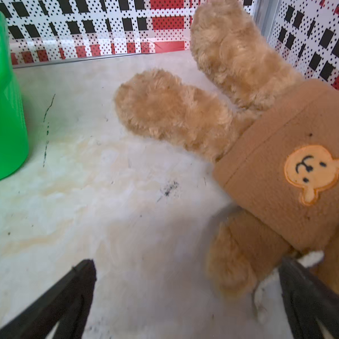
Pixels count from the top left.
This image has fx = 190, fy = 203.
[INFO] sideways move to the brown plush bear @ (307, 164): 0.090 meters right
[INFO] forward gap from the gripper tips along the gripper's pointing direction to the brown plush bear @ (307, 164): 0.064 meters
